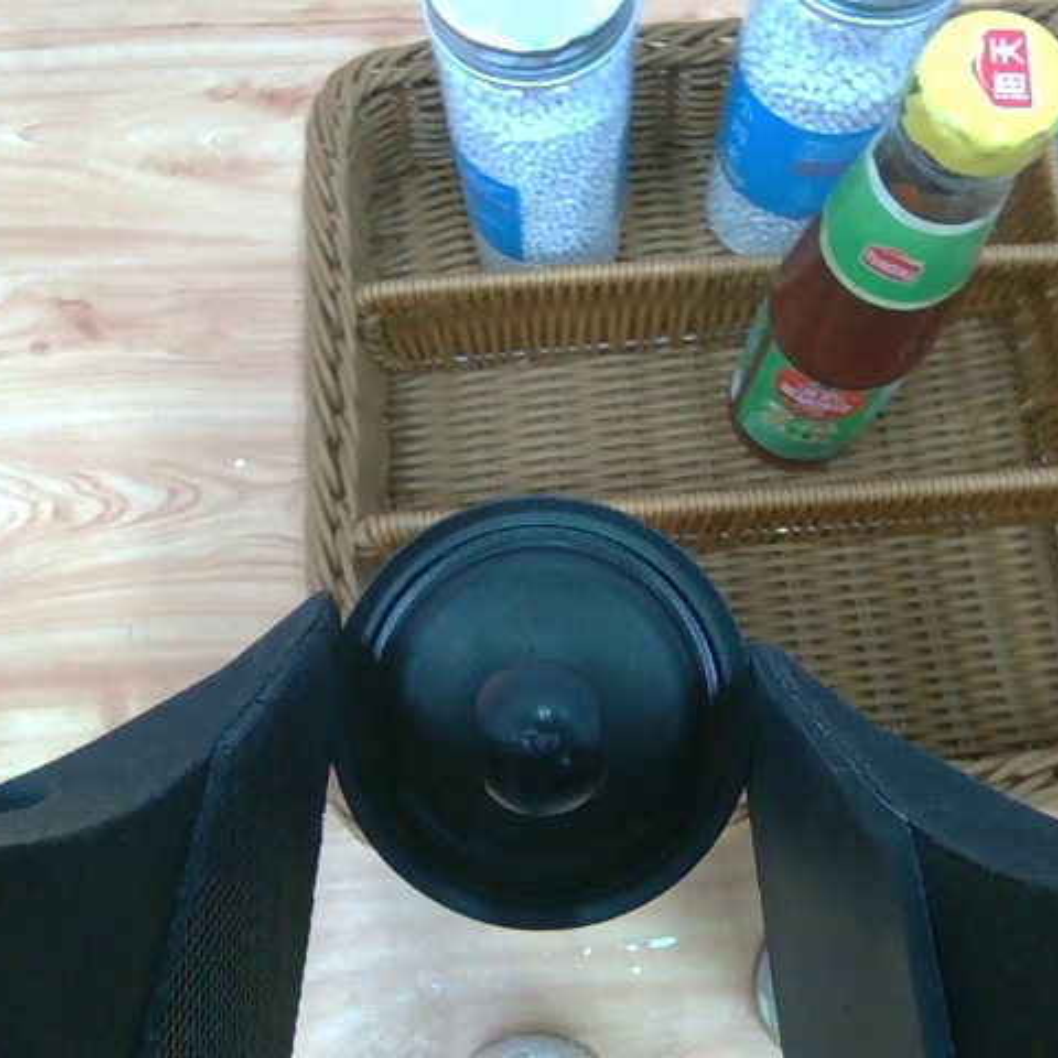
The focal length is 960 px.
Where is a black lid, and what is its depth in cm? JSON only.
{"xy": [545, 704], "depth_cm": 11.7}
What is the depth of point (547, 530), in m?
0.135
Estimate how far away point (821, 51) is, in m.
0.275
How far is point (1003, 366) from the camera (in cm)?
38.2
